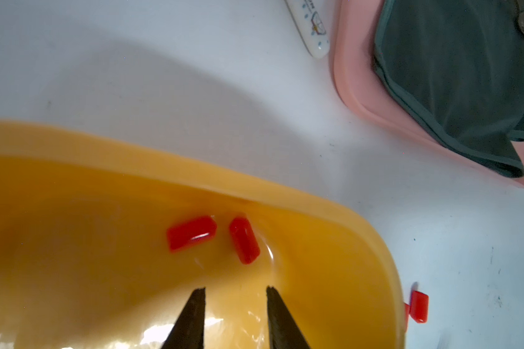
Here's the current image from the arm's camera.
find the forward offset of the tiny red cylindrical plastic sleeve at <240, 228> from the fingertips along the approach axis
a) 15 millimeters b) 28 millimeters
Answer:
b)
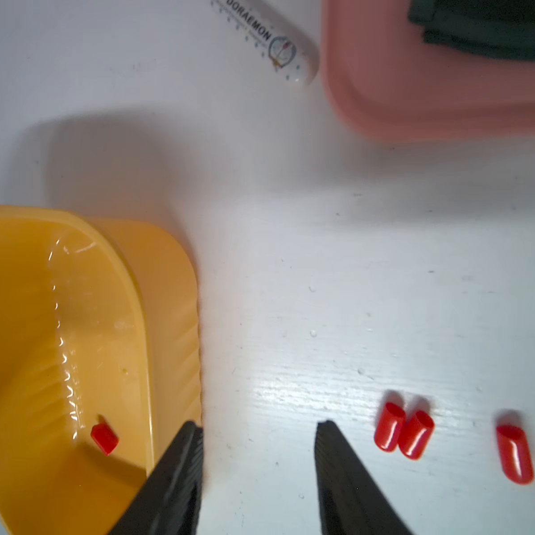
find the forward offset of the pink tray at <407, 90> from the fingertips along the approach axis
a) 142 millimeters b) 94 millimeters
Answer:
b)
